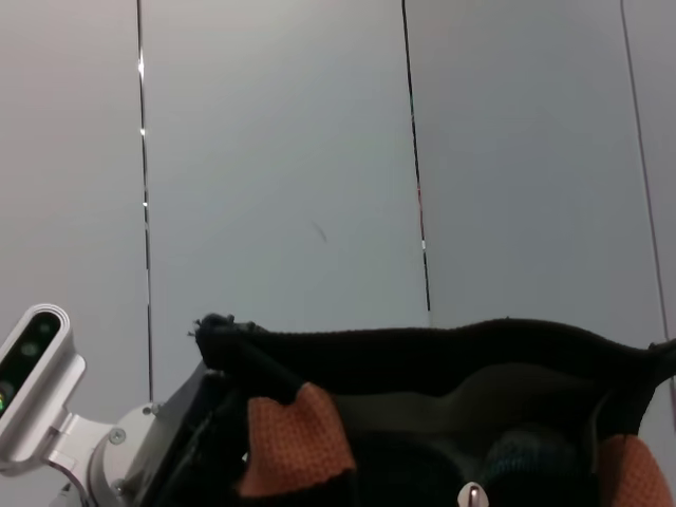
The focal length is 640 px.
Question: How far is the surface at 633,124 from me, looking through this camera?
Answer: Close to 61.8 cm.

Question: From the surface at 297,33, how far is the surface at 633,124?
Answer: Approximately 46.3 cm.

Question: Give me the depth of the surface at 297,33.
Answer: 87.7 cm or so.

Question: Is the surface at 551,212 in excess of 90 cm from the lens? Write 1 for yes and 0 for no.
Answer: 0

